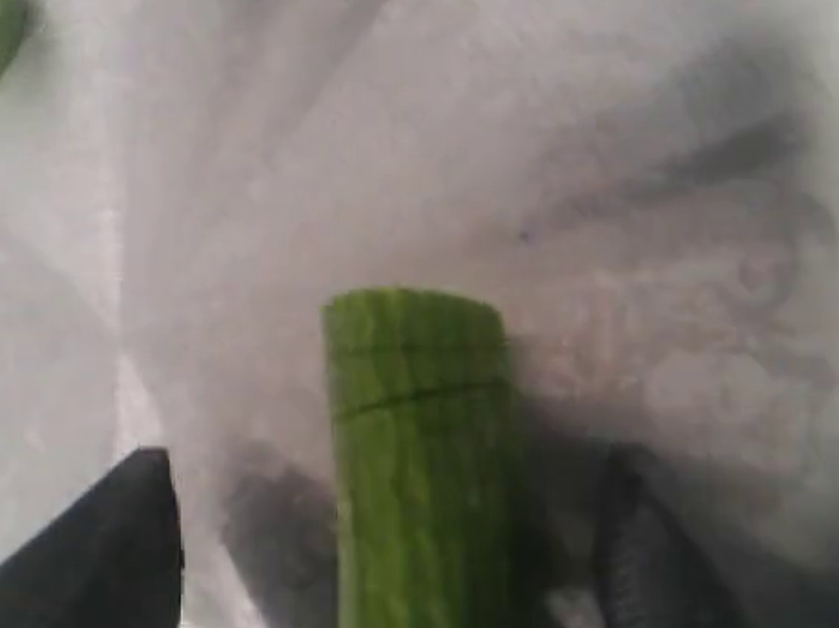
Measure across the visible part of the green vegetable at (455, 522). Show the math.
True size ≈ 2.3 cm
Endpoints: (340, 528), (519, 520)
Apparent size = sqrt((519 - 340)^2 + (528 - 520)^2) = 179 px
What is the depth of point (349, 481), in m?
0.110
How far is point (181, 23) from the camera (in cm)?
15.8
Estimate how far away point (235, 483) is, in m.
0.141
